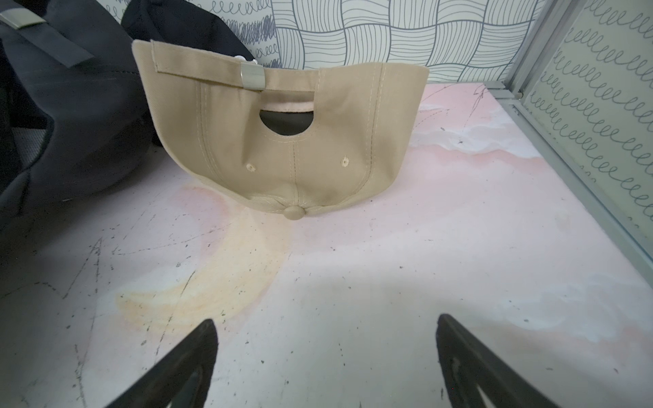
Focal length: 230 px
Q1. Quick check: is the tan cap seen at [282, 141] too wide for fingers that open to 10 in? True or false?
A1. false

Q2. So if the metal buckle seen at [252, 77] were to go to where the tan cap seen at [282, 141] is, what's that move in the camera's left/right, up/down and forward/back? Measure in inches.
A2. right: 0.7 in, down: 1.6 in, forward: 1.6 in

